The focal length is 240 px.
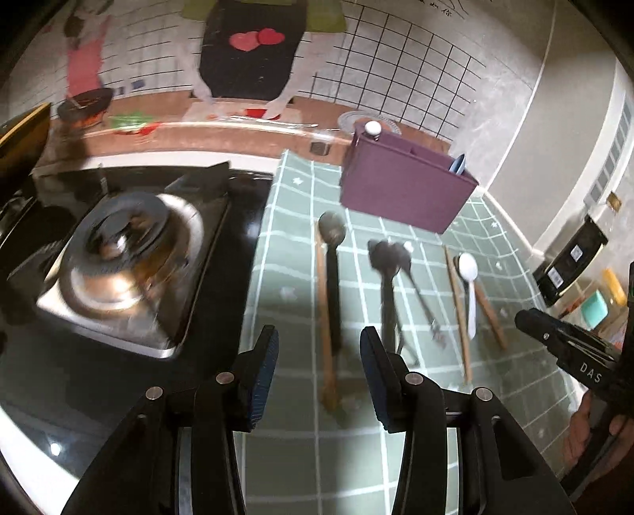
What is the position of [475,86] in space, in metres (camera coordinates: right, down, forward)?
(0.289, -0.333, 0.283)

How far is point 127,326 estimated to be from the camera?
146 millimetres

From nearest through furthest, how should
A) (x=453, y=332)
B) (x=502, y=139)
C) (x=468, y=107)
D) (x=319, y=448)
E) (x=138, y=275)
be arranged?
1. (x=319, y=448)
2. (x=138, y=275)
3. (x=453, y=332)
4. (x=468, y=107)
5. (x=502, y=139)

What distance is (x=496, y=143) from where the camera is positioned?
0.363 m

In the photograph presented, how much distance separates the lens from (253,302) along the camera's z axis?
0.196 m

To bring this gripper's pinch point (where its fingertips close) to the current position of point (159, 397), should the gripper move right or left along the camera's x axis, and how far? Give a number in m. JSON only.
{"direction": "left", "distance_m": 0.054}

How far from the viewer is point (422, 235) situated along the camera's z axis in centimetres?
33.7

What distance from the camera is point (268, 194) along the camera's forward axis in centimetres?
30.5

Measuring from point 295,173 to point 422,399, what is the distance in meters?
0.342

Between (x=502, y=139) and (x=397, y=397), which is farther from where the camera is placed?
(x=502, y=139)

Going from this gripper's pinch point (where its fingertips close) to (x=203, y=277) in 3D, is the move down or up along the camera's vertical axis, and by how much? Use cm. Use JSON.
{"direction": "up", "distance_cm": 2.6}

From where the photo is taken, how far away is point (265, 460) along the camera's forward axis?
11.9cm

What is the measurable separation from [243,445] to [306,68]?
46.1 centimetres

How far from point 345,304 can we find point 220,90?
15.23 inches

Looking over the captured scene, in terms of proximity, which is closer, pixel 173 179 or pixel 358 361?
pixel 358 361

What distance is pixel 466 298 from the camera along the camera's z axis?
0.268 meters

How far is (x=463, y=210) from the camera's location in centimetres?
42.9

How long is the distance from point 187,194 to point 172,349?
0.638 feet

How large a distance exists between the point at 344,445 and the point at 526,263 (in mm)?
429

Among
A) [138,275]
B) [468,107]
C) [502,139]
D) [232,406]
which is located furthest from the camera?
[502,139]

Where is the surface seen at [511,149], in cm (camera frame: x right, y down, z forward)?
(42.2, -25.8, 36.0)

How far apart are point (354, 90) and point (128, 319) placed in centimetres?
42.8

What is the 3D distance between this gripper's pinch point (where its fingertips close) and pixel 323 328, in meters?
0.072

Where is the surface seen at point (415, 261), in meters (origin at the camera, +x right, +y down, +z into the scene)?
(0.122, -0.008, 0.290)

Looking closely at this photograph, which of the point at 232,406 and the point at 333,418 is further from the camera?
the point at 333,418

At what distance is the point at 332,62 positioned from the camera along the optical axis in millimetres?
282

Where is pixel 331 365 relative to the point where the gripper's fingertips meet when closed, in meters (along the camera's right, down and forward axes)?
(0.011, 0.041, 0.048)
